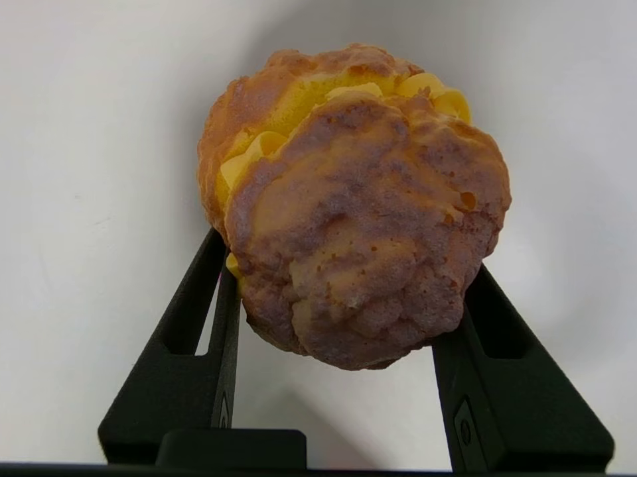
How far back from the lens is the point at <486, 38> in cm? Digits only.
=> 17.3
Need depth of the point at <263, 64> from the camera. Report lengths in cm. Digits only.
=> 16.1
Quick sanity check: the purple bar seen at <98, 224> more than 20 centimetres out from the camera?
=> Not in this picture
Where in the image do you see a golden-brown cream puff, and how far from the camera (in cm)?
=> <353, 205>, 8.9 centimetres
